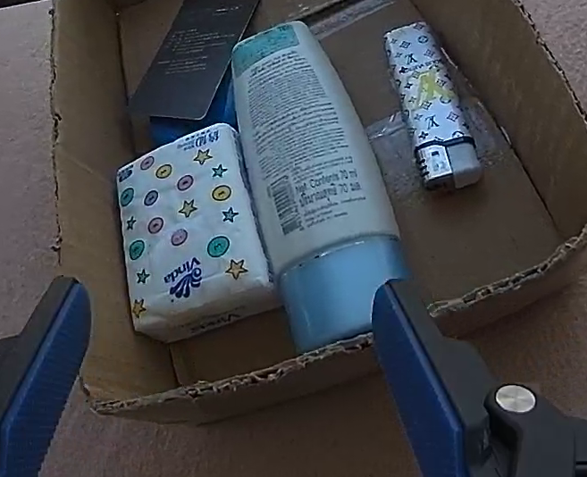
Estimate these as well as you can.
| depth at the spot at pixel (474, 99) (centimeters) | 21.4 |
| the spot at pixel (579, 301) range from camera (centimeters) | 18.1 |
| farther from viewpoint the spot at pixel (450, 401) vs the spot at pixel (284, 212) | spot at pixel (284, 212) |
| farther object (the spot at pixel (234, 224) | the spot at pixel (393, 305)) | spot at pixel (234, 224) |
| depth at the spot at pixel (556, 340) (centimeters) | 17.9 |
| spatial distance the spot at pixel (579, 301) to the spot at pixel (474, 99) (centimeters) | 9.1 |
